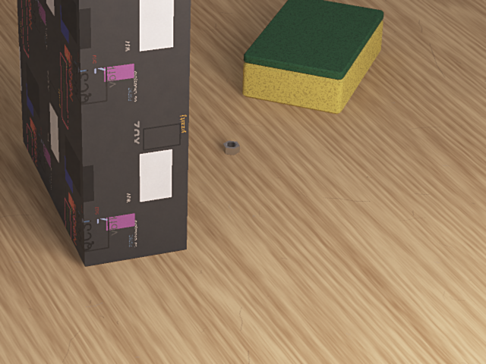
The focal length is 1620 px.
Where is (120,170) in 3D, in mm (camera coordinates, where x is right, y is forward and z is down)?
(-68, 899, -7)

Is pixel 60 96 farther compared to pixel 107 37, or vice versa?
pixel 60 96

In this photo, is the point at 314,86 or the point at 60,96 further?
the point at 314,86

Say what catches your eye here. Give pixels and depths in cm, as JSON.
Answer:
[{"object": "nut", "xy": [231, 148], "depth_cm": 103.7}]

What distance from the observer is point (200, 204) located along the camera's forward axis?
3.237 ft

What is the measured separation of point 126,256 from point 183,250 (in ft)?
0.11

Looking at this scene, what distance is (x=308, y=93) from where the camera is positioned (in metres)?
1.09

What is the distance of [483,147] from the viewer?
41.69 inches

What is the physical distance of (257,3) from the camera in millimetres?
1243

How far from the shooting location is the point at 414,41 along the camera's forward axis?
3.916ft

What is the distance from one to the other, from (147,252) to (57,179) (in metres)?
0.07

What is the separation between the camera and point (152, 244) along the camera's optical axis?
36.67 inches

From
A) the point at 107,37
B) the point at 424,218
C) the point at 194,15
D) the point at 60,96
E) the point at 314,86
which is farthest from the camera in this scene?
the point at 194,15

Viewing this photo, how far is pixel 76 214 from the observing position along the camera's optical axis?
924 mm

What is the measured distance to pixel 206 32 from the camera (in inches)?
47.08

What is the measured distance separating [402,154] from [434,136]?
0.04 metres

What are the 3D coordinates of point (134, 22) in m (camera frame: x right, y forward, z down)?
(-0.057, 0.856, -0.085)

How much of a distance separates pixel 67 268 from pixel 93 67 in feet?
0.42
